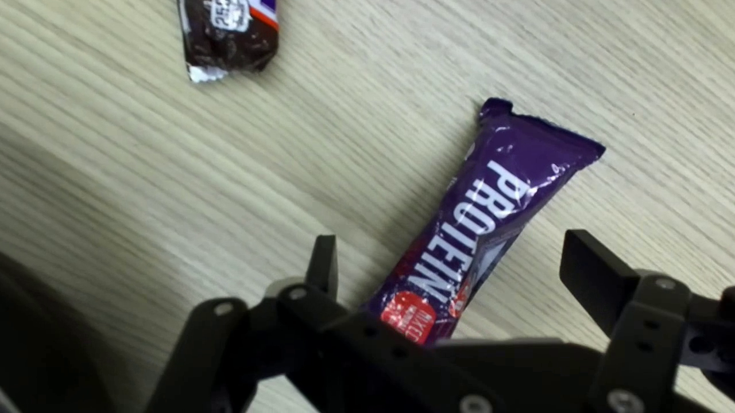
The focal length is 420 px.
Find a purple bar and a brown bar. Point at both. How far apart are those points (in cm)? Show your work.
Purple bar: at (459, 229), depth: about 15.4 cm
Brown bar: at (232, 34), depth: about 14.2 cm
Difference across the image: about 10.4 cm
Depth difference = 15.4 - 14.2 = 1.2 cm
Straight-line distance = sqrt(difference across the image^2 + depth difference^2) = sqrt(10.4^2 + 1.2^2) = 10.5 cm
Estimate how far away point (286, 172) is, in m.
0.176
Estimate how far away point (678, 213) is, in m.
0.193
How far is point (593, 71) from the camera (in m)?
0.179
